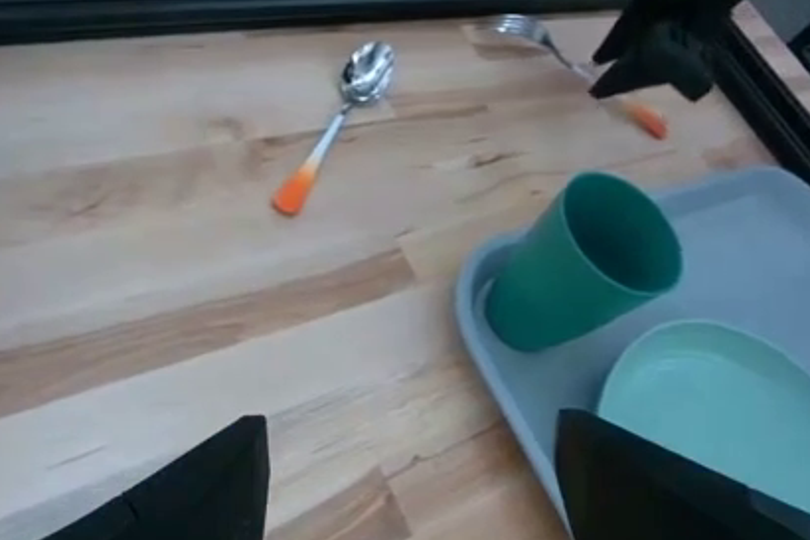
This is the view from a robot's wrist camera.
(1) If the gripper's lateral error is its position minus the cup's, with rightward positive in the camera view, is that error negative or positive?
Solution: negative
(2) To tow the cup toward the nearer side edge of the picture, do you pull it left?
Solution: no
(3) Should the camera pan left to bring the plate located at 708,392 to the centre of the shot?
Solution: no
